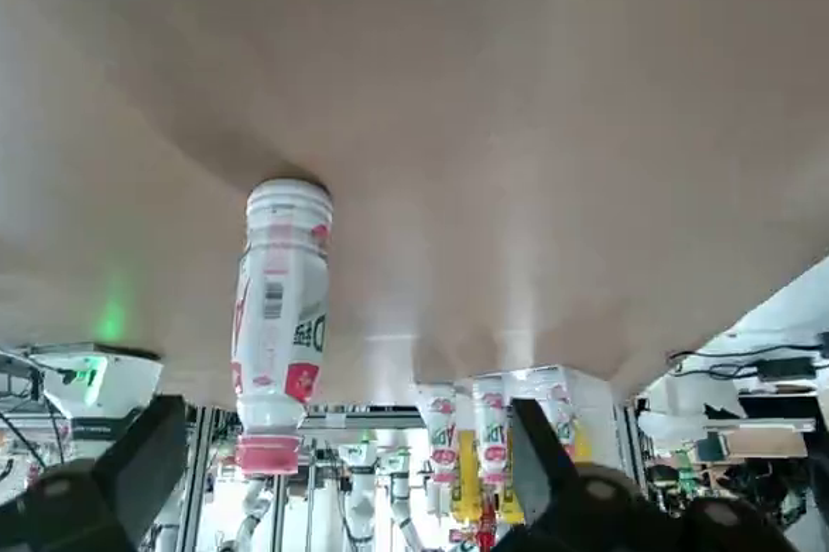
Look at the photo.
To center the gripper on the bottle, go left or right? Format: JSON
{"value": "left"}
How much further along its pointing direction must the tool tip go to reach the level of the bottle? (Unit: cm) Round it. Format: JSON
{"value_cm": 20}
